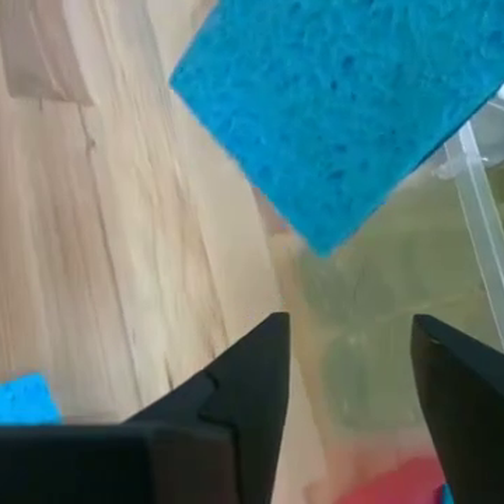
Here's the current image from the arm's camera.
1. For a straight-on approach to the raised sponge at (x=366, y=97), what lateral and vertical repositioning does the gripper need first (cm)?
Right: 0.3 cm, up: 5.3 cm
2. if the hand moves 2.8 cm straight ahead, does it still fall short of the raised sponge at (x=366, y=97)
Reply YES or NO.
NO
